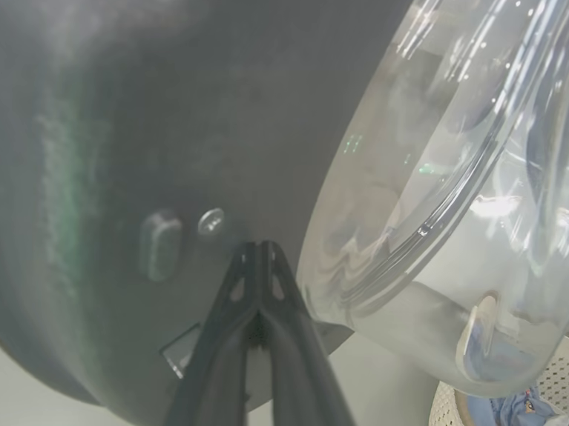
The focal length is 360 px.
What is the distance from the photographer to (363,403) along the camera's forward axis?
1.839 feet

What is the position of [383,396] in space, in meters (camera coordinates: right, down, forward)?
(0.155, 0.288, 0.571)

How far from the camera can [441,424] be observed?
0.483 meters

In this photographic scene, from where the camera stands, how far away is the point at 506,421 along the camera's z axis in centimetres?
51.4

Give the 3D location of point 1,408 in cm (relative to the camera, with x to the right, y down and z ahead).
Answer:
(-39.9, 27.7, 48.2)

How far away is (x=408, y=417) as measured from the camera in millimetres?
554

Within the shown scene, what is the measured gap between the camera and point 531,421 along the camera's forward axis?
0.493 metres

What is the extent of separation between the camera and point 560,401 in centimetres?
58.0

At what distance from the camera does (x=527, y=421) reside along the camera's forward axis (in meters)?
0.496

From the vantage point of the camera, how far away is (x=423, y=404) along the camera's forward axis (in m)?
0.570

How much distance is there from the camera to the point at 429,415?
55.7cm
